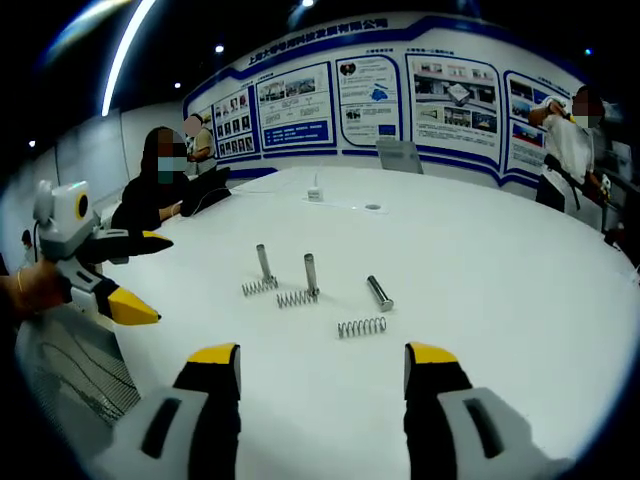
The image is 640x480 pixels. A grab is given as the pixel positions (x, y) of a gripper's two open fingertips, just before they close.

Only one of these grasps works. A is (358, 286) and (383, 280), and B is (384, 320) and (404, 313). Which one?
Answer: A

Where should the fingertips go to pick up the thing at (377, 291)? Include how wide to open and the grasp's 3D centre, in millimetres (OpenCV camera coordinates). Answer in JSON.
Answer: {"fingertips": [[366, 296], [388, 291]], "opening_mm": 31, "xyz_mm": [69, 60, 260]}

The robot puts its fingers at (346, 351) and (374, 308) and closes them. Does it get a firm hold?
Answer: No

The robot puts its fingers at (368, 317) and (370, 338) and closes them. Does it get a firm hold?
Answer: Yes

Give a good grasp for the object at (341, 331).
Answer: [[325, 330], [395, 322]]

